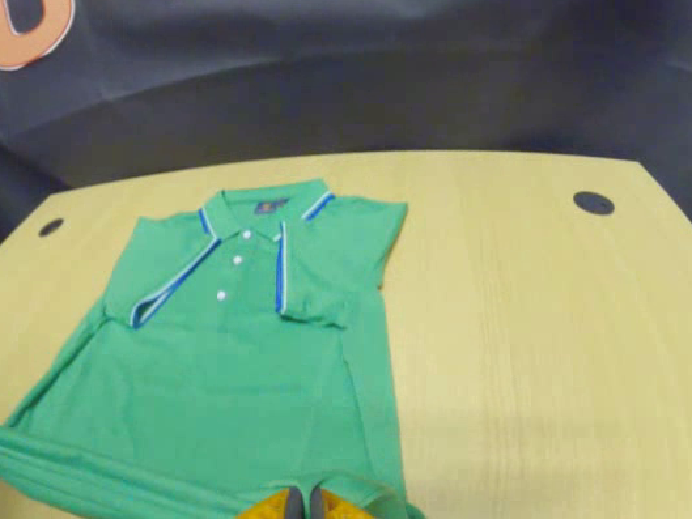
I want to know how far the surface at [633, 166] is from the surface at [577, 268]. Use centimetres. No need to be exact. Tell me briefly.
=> Straight line: 34 cm.
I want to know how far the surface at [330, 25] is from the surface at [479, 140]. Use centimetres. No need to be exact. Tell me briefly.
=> Straight line: 29 cm.
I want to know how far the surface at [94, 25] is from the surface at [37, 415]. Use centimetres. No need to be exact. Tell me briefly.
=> Straight line: 64 cm.
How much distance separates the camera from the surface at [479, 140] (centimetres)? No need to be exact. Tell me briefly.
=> About 59 cm from the camera.
